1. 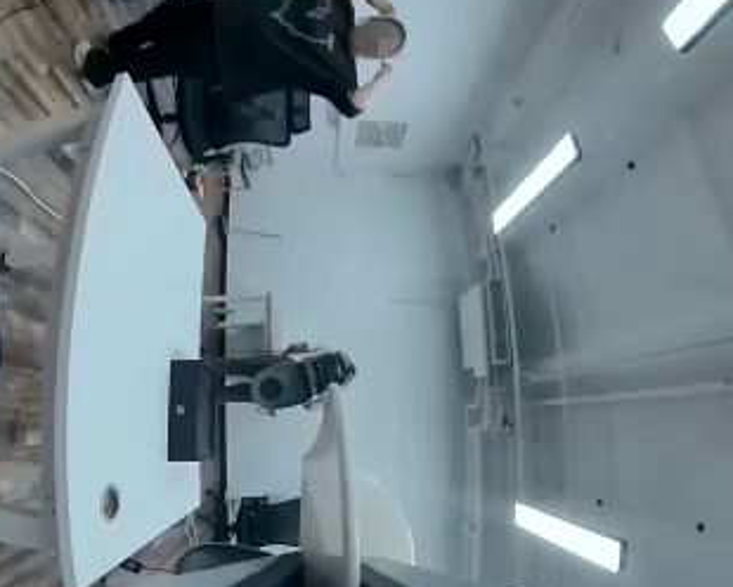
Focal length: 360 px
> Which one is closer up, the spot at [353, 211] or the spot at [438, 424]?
the spot at [438, 424]
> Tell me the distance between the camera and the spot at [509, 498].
3.18 meters
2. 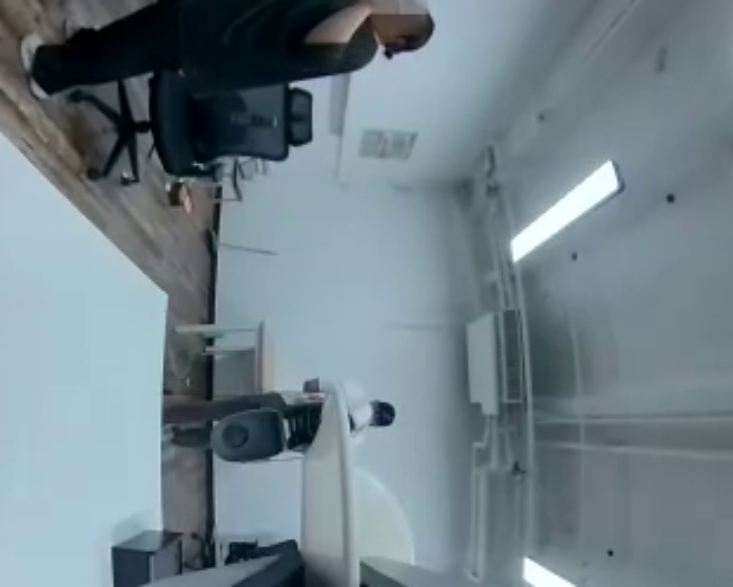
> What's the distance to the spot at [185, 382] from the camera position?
2.63 meters
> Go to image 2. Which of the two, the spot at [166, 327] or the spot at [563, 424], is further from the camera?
the spot at [563, 424]
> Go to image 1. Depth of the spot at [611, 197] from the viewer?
2.55 meters
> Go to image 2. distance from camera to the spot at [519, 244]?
2.80 meters
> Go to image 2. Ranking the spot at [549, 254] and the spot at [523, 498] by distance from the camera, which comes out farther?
the spot at [549, 254]
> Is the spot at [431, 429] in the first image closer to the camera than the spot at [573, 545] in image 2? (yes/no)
no
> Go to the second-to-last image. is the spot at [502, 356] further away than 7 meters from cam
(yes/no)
no
